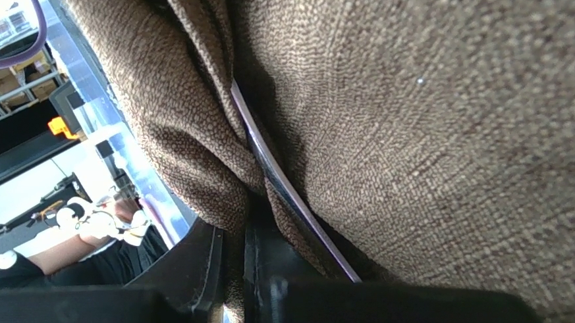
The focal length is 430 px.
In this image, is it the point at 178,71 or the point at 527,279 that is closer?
the point at 527,279

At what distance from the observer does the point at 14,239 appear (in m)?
0.837

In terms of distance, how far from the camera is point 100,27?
90 mm

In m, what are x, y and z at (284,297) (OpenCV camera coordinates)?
(0.000, 0.011, 0.035)

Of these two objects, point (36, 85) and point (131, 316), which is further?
point (36, 85)

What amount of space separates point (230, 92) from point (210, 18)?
0.017m

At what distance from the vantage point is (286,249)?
9.7cm

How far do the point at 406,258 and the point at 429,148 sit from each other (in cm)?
3.3

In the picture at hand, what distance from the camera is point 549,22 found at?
0.046m

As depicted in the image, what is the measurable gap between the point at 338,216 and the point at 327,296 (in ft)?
0.239

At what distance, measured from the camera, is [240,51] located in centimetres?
10.4

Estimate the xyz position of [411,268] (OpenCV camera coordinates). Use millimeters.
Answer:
(26, 23, 94)

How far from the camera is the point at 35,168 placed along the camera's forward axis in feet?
12.716

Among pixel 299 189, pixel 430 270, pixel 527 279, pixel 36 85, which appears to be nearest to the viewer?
pixel 527 279

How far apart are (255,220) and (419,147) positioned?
57mm

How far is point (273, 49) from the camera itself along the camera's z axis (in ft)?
0.301

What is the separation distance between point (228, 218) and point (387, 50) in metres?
0.067

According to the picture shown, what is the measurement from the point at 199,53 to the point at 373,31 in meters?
0.042

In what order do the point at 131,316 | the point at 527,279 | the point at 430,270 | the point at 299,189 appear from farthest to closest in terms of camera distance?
the point at 299,189
the point at 430,270
the point at 527,279
the point at 131,316

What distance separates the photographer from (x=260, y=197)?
0.387 ft

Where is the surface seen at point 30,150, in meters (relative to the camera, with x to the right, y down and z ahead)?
(-2.542, -0.104, 3.912)

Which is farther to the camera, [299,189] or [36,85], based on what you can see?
[36,85]

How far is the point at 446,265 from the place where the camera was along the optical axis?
0.084 metres
